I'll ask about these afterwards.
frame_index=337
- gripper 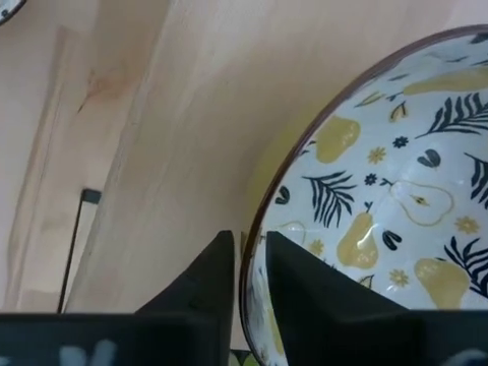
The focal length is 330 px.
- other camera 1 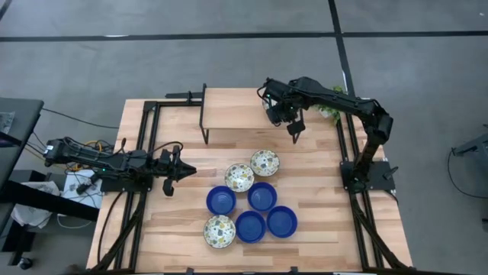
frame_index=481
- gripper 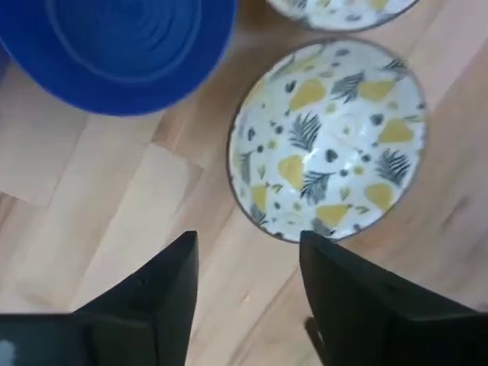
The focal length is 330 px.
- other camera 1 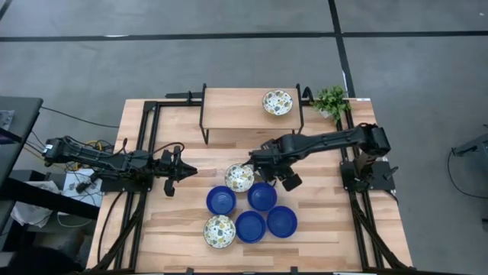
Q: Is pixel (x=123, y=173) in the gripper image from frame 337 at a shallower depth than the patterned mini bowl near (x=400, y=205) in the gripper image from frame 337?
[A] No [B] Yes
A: [B]
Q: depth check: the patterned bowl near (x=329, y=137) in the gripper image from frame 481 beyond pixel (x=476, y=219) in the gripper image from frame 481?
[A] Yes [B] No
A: [B]
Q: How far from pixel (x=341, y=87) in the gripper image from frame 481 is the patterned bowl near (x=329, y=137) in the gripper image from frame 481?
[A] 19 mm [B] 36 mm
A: [B]
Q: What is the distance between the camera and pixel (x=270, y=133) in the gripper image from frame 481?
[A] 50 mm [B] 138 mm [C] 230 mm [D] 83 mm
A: [C]
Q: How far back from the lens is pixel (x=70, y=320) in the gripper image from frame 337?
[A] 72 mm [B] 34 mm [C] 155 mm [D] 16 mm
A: [B]
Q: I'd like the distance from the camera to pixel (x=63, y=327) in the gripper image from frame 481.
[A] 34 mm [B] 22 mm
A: [A]
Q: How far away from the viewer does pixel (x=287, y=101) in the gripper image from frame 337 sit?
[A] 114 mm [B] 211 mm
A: [A]
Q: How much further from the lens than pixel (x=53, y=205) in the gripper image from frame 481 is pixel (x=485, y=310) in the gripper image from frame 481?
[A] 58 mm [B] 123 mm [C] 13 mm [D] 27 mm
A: [B]
